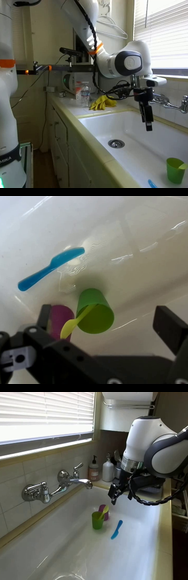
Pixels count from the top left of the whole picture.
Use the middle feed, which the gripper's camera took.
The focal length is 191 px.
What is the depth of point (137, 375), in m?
0.082
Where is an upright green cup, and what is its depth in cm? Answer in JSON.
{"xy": [97, 320], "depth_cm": 41.8}
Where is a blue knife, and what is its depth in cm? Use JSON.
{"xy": [51, 267], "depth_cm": 41.7}
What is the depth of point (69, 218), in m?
0.368
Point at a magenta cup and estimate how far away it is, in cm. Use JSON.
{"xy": [60, 316], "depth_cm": 43.7}
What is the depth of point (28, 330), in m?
0.113
